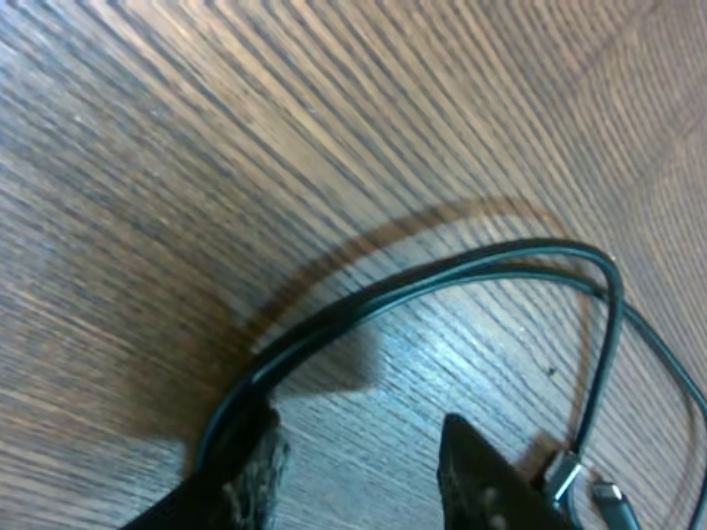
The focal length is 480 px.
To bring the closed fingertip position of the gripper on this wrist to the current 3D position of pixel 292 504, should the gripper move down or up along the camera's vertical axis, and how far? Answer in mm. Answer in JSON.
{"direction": "down", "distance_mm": 20}

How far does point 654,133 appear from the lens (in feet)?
0.383

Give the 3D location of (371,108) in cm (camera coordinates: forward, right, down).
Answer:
(8.4, 0.3, -2.8)

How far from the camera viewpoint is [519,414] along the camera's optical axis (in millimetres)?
131

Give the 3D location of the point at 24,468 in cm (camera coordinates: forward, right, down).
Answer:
(8.0, -5.5, 3.4)

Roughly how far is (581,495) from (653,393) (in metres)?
0.043

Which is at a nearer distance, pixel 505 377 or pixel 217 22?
pixel 217 22

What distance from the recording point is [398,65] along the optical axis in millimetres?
84

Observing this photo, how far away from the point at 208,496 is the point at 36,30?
64 mm

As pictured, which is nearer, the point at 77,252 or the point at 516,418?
the point at 77,252

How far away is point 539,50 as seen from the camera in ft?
0.311

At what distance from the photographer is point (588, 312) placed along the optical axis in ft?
0.425

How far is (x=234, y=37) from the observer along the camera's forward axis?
0.072 meters

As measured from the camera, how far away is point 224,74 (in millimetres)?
73

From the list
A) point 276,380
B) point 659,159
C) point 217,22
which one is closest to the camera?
point 217,22

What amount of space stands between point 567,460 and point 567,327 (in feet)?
0.160

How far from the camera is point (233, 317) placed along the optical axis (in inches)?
3.39

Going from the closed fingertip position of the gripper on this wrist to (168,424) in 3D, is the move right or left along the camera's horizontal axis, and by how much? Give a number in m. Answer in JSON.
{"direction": "left", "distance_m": 0.035}

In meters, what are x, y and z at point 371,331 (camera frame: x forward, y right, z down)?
(0.100, 0.004, 0.014)

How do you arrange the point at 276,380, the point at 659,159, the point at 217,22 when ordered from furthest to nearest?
1. the point at 659,159
2. the point at 276,380
3. the point at 217,22

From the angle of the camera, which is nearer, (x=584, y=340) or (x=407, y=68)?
(x=407, y=68)

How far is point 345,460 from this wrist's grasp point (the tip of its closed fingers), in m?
0.018

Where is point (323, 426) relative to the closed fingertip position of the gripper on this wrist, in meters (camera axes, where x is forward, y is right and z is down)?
(0.008, -0.008, 0.001)

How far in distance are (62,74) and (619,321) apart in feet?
0.460

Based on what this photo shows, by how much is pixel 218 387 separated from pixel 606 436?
5.19 inches

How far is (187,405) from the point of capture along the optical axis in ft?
0.289

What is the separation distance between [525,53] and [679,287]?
9.8 cm
